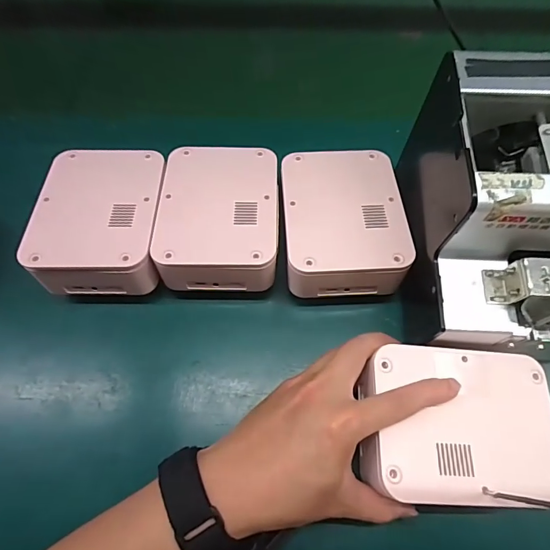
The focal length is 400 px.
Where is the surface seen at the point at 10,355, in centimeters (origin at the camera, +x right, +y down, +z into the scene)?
(-22.5, 6.8, 34.4)

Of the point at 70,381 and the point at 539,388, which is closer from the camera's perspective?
the point at 539,388

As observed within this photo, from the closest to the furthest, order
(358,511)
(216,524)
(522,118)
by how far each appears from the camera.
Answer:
(216,524), (358,511), (522,118)

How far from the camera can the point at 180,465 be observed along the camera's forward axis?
0.817ft

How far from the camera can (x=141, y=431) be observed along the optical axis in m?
0.32

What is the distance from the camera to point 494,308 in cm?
27.3

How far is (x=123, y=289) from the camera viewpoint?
1.072ft

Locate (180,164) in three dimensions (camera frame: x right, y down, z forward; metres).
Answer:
(-0.083, -0.097, 0.356)

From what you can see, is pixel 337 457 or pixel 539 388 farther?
pixel 539 388

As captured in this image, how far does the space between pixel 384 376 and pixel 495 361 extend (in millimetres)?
86

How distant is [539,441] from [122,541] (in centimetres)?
27.1

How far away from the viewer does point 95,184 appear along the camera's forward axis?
1.123ft

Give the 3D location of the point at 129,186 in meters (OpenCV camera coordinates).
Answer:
(-0.123, -0.075, 0.341)

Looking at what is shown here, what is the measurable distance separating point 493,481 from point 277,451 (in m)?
0.14

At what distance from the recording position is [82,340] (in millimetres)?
351

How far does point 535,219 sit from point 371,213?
0.12 metres

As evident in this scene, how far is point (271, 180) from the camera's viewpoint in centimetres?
34.7

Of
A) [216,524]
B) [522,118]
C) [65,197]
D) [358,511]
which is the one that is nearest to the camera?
[216,524]

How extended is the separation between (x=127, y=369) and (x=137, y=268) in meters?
0.09

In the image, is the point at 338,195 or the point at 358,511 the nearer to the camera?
the point at 358,511

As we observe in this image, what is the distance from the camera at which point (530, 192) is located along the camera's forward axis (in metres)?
0.23

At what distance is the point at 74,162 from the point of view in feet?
1.17

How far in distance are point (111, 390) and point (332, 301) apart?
0.20 meters
